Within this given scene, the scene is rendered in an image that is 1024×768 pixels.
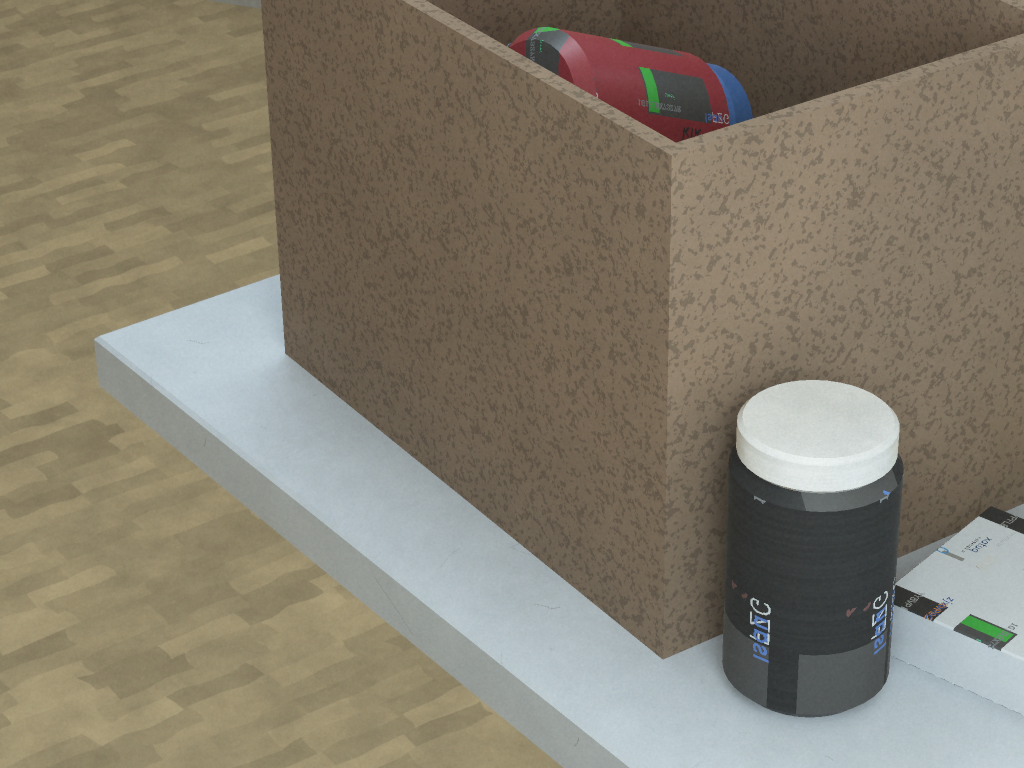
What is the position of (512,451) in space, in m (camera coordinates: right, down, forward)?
(0.000, 0.028, 1.077)

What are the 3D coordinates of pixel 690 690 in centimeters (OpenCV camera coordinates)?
(6.9, 11.9, 100.6)

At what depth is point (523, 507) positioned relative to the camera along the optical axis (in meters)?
1.08

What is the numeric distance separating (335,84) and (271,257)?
2.21 metres

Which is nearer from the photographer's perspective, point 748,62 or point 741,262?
point 741,262

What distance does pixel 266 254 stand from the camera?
3314mm

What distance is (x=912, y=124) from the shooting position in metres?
0.98

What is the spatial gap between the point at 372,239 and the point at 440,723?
1.40m

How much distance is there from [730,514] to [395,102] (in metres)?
0.23

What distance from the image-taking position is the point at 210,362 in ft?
4.04

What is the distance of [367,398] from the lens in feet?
3.87

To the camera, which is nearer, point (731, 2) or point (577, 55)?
point (577, 55)

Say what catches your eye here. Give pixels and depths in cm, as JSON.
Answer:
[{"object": "jar", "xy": [811, 547], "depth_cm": 94.4}]

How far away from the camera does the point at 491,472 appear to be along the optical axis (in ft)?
3.60

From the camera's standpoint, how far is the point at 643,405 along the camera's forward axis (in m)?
0.98

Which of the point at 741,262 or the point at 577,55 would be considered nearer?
the point at 741,262

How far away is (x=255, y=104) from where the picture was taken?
371.6 cm

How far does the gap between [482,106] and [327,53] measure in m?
0.12
